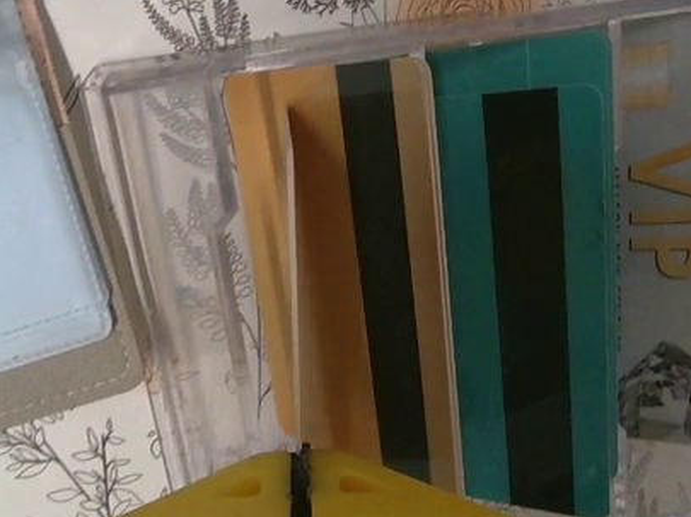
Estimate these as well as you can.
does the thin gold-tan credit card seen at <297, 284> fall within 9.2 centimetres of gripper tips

yes

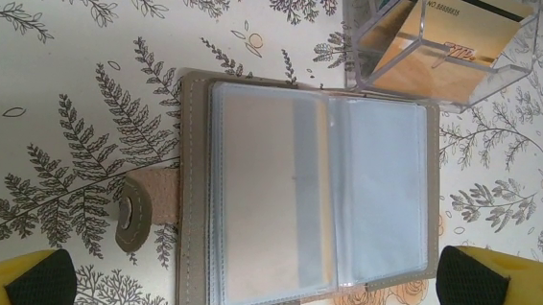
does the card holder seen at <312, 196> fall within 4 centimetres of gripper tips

no

